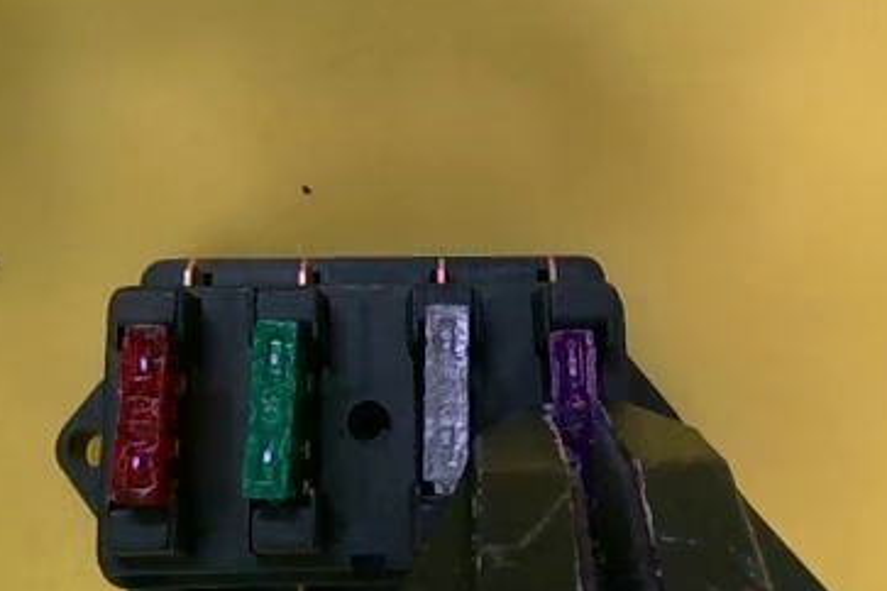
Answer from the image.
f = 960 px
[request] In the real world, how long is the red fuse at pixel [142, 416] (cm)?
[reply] Looks like 2.3 cm.
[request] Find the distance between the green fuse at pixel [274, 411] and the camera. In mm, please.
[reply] 116 mm or so.
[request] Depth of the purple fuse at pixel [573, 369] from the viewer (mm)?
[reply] I'd say 116 mm.
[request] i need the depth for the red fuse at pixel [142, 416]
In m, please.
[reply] 0.117 m, roughly.
